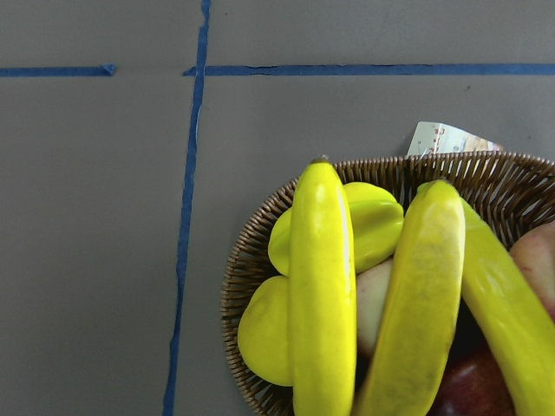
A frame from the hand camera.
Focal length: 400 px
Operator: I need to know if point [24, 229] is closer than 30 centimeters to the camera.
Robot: Nope.
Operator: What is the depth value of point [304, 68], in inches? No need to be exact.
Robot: Approximately 15 inches.
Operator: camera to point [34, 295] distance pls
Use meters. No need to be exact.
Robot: Approximately 0.39 meters.
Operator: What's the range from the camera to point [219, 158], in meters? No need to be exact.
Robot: Approximately 0.37 meters.
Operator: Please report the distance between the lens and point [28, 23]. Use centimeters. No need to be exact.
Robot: Approximately 42 centimeters.
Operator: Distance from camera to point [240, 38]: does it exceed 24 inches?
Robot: Nope.
